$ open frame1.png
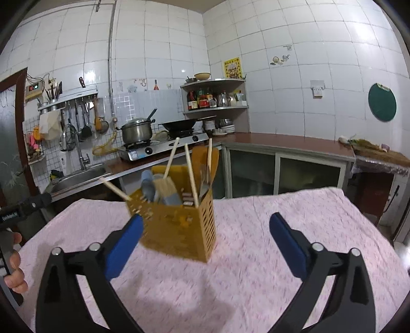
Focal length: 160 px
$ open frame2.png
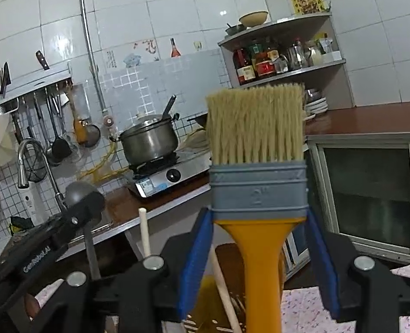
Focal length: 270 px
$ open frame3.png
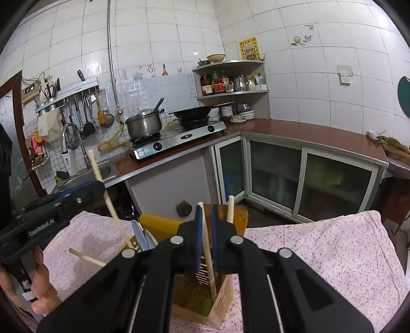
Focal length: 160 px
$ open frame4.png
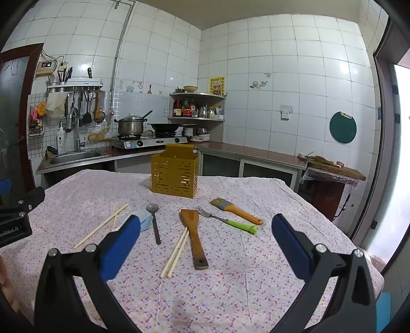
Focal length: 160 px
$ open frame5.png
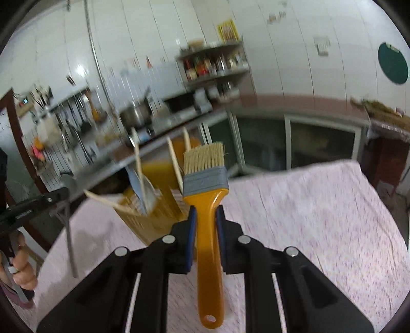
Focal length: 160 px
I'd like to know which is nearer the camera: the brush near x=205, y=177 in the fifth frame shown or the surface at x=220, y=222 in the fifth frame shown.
the surface at x=220, y=222 in the fifth frame shown
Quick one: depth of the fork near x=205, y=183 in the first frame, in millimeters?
273 mm
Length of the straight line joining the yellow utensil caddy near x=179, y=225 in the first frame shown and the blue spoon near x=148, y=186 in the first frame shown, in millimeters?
120 mm
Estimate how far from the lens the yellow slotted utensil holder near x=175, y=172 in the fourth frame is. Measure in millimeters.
507 mm
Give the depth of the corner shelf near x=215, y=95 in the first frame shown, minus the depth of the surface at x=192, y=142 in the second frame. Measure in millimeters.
304 mm
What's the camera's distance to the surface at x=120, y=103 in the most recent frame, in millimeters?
1197 mm
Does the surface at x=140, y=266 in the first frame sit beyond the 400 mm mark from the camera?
no
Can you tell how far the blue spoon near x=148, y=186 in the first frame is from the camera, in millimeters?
314 mm
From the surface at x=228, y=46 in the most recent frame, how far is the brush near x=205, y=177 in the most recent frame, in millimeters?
1811 mm
